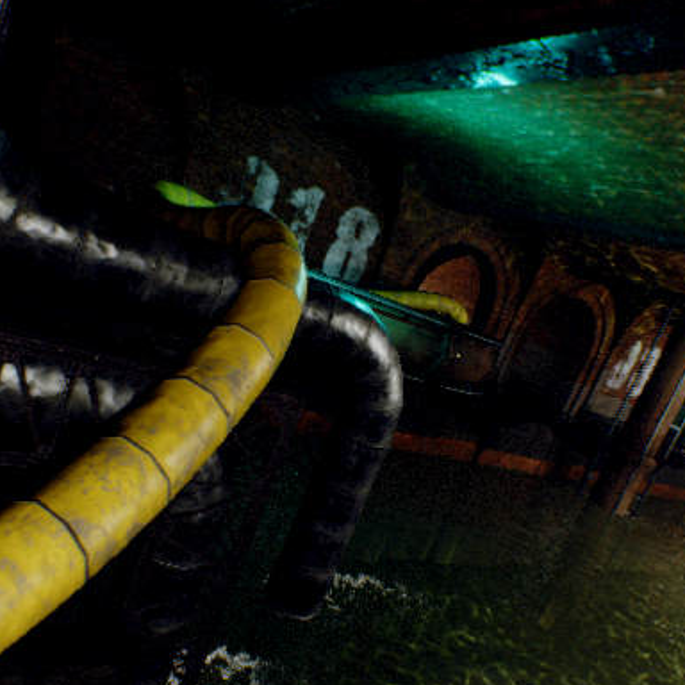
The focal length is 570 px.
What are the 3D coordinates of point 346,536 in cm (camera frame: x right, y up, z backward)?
(4, -201, -578)

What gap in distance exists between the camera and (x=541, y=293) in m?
16.5

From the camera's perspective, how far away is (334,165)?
12824mm

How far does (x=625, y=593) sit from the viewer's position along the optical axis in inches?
773

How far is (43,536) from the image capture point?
2.01 metres

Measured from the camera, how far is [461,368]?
1073 centimetres

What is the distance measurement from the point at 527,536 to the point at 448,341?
9.95 m

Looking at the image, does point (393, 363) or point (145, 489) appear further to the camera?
point (393, 363)

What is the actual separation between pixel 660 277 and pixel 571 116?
7.71m

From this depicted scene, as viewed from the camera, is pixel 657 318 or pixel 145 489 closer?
pixel 145 489

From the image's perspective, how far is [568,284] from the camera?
1634 cm

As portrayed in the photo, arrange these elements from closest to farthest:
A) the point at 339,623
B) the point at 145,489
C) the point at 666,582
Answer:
the point at 145,489 → the point at 339,623 → the point at 666,582

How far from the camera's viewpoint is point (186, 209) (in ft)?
18.0

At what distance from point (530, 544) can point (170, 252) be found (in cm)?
1669

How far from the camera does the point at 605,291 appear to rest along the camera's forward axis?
1837 centimetres

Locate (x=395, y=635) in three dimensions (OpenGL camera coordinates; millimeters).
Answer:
(1201, -6739, -12635)

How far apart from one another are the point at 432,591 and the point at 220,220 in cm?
1277

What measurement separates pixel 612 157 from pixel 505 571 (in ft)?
43.1

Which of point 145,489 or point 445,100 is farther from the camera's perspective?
point 445,100

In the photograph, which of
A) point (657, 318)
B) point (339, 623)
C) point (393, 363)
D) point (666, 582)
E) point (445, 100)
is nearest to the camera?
point (393, 363)

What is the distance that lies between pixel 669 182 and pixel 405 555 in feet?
36.3

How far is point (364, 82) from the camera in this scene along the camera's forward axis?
6701mm

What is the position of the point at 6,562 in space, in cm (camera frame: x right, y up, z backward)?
(-114, -75, -188)
